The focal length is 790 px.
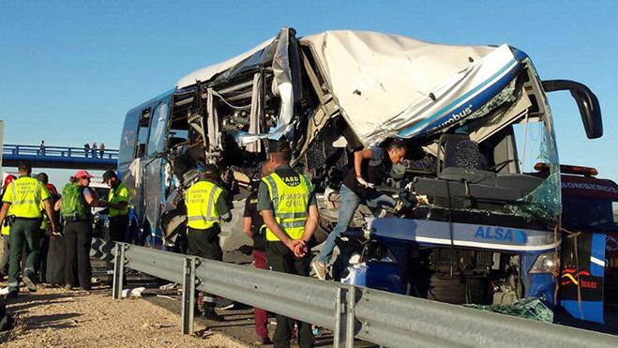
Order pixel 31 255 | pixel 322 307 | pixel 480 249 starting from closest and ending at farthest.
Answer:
1. pixel 322 307
2. pixel 480 249
3. pixel 31 255

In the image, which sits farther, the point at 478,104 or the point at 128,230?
the point at 128,230

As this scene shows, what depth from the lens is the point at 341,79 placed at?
8.48m

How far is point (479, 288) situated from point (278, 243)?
209 centimetres

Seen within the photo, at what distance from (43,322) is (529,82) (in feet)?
18.4

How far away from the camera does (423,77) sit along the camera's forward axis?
8.08 meters

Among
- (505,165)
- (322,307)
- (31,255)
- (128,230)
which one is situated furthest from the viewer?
(128,230)

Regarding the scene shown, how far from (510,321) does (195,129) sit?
8.25 meters

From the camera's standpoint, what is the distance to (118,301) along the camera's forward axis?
10.0 meters

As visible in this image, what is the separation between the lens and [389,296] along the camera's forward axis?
201 inches

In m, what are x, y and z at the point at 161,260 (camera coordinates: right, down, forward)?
(-1.65, 0.97, 8.81)

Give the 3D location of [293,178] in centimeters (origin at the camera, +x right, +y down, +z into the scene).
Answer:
(-13, 4, 668)

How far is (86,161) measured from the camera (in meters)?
57.1

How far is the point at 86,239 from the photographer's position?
447 inches

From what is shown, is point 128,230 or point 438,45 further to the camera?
point 128,230

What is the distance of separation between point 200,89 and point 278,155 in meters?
4.83

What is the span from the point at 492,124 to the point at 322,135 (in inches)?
81.5

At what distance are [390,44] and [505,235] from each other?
257cm

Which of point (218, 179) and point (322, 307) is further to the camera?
point (218, 179)

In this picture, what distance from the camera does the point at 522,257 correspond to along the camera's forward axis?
7328 mm

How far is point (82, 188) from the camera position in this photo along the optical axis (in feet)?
38.1

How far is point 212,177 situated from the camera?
8.88 meters

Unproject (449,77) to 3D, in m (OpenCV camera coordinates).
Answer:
(1.42, -0.98, 7.98)
